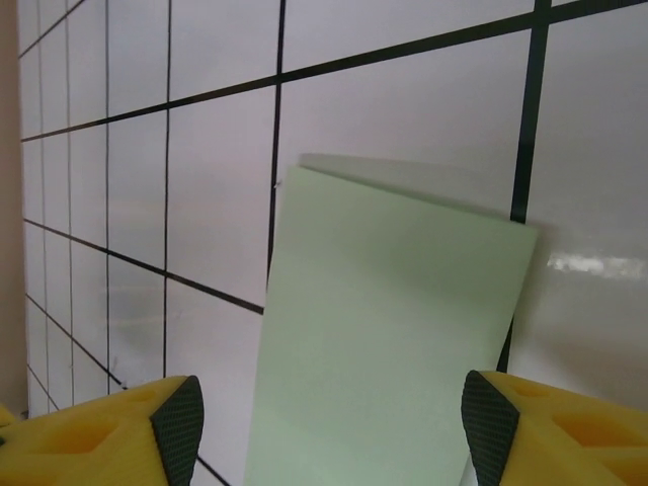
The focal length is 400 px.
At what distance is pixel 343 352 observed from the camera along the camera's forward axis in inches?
5.82

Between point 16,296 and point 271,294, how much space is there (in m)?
0.547

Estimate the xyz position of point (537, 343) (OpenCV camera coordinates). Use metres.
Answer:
(0.055, 0.025, 0.102)

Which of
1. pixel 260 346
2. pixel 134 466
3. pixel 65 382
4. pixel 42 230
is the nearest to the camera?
pixel 134 466

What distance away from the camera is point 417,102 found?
12.2cm

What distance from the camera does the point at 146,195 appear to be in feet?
0.848

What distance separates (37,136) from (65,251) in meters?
0.156

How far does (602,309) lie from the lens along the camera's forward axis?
0.092 meters

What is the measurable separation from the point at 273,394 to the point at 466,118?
136 millimetres

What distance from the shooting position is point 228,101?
0.190 metres

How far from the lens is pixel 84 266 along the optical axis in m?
0.354

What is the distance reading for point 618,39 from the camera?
88 mm

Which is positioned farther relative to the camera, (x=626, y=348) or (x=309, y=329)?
(x=309, y=329)

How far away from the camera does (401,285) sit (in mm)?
129

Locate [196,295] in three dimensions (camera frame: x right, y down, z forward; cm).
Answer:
(-7.0, 2.6, 22.0)

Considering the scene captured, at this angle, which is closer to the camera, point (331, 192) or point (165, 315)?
point (331, 192)

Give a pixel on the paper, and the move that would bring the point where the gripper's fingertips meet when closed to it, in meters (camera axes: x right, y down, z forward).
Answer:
[386,334], offset (0.019, -0.005, 0.041)

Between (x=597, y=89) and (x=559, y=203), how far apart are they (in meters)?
0.027
